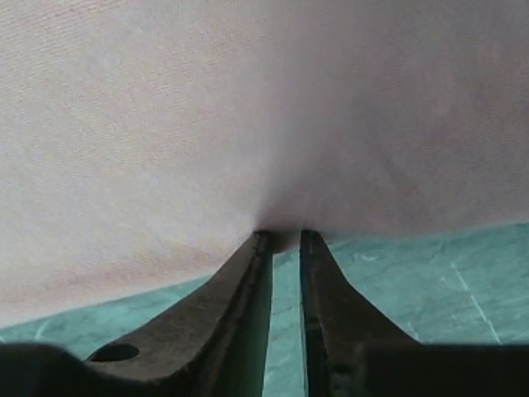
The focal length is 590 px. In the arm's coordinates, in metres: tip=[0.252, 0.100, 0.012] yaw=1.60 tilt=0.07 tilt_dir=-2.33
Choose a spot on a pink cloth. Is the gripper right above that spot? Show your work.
Pink cloth: at (119, 44)
Going straight down, the gripper lands at: (285, 237)
Error right in the image ~ -0.028 m
Error up in the image ~ 0.060 m
Image right, in the arm's axes = (cos(yaw), sin(yaw)) = (cos(1.60), sin(1.60)) = (-0.029, 1.000)
Image up, in the arm's axes = (-sin(yaw), cos(yaw)) = (-1.000, -0.029)
Move = error right * image right + error up * image up = -0.028 * (-0.029, 1.000) + 0.060 * (-1.000, -0.029) = (-0.059, -0.030) m
New position = tip + move = (0.252, 0.100) + (-0.059, -0.030) = (0.193, 0.070) m
Length of the move = sqrt((-0.059)**2 + (-0.030)**2) = 0.066 m
Lined up (within 0.02 m)? 0.066 >= 0.02, so no
